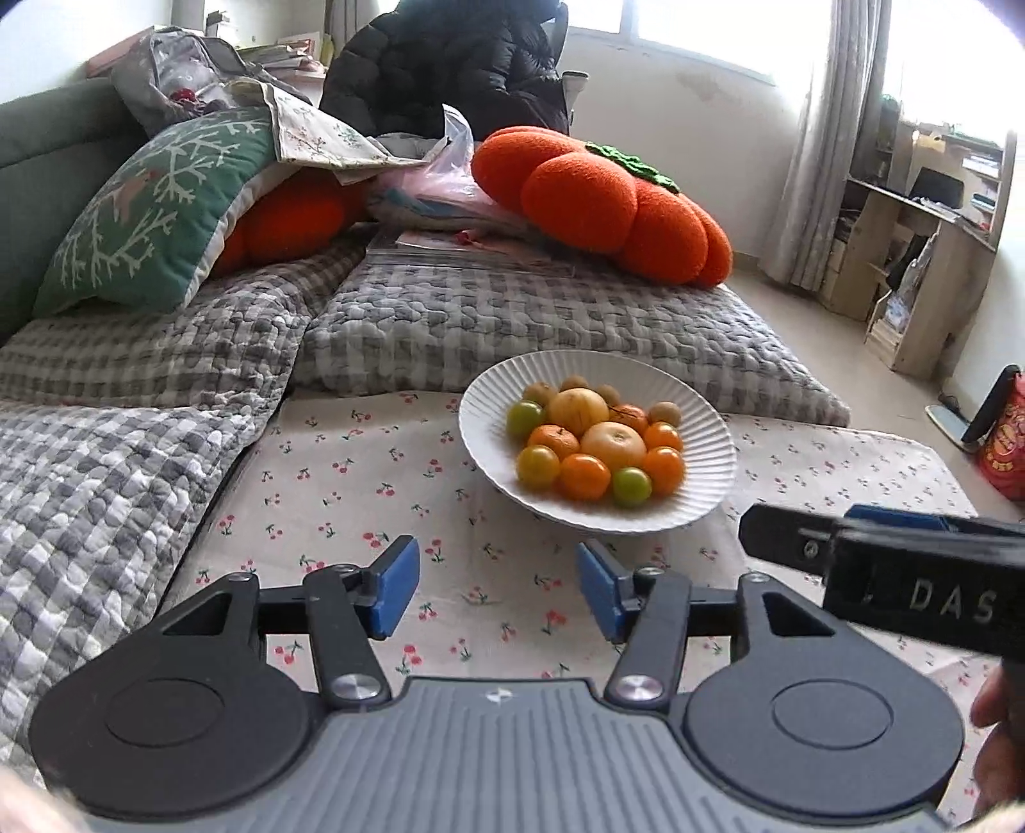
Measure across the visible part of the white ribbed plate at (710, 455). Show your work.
Actual size ≈ 20.8 cm
Edge pixels: (461, 403), (733, 479)
Size in pixels = √((733 - 461)² + (479 - 403)²) = 282 px
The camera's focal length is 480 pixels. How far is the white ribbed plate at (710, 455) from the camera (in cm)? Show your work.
Depth = focal length · actual size / size in pixels = 480 · 20.8 / 282 = 35.4 cm
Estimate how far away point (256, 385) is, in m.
0.37
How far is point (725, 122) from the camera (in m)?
1.73
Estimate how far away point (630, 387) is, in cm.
41.1
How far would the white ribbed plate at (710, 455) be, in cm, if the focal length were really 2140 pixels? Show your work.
Depth = focal length · actual size / size in pixels = 2140 · 20.8 / 282 = 157.8 cm
